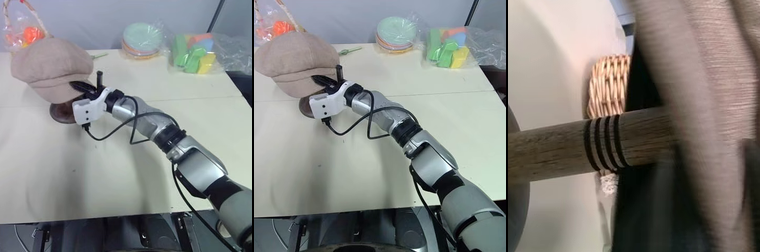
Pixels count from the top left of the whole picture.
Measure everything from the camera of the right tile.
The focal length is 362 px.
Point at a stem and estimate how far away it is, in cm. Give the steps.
Location: (561, 147)
Edges: (563, 124), (572, 175)
Size in pixels = √((572 - 563)² + (175 - 124)²) = 52 px
Real size ≈ 2.1 cm
Distance = focal length · real size / size in pixels = 362 · 2.1 / 52 = 14.6 cm
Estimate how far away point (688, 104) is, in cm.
8.2
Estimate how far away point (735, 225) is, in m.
0.07
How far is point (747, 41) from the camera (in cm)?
11.1
